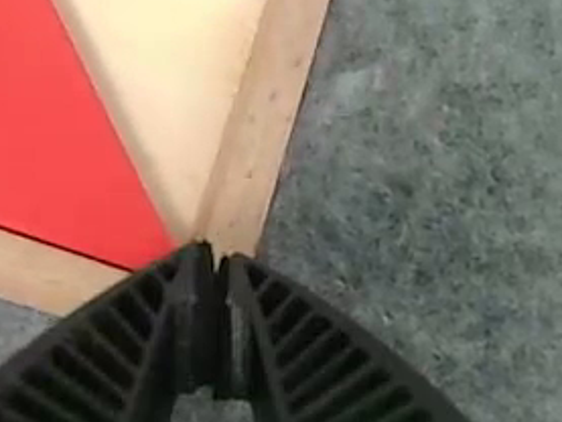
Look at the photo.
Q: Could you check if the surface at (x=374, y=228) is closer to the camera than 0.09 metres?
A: no
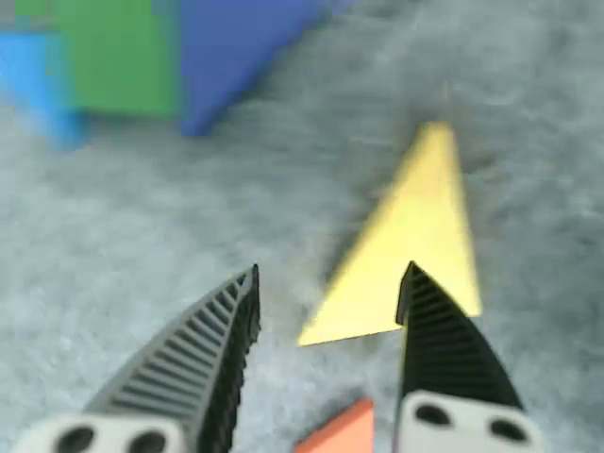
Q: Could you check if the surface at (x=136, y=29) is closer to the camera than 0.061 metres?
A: no
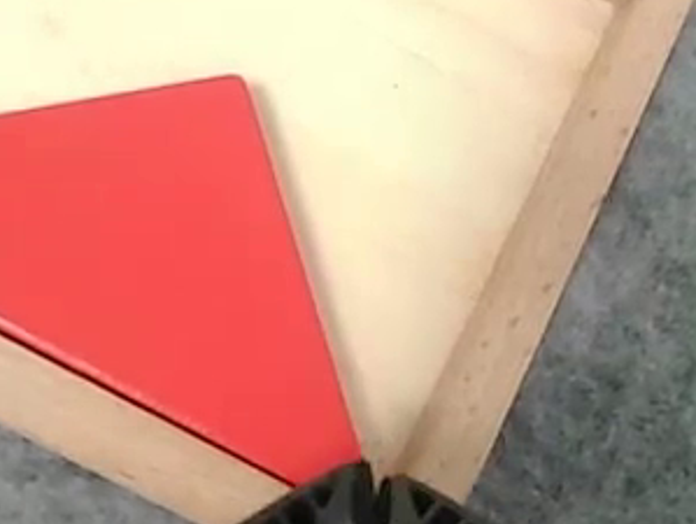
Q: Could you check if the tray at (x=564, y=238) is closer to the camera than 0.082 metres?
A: no
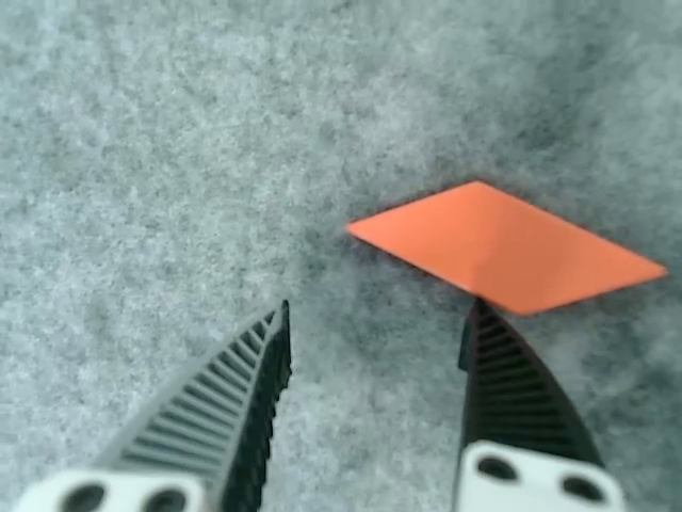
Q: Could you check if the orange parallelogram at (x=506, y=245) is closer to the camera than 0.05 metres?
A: no
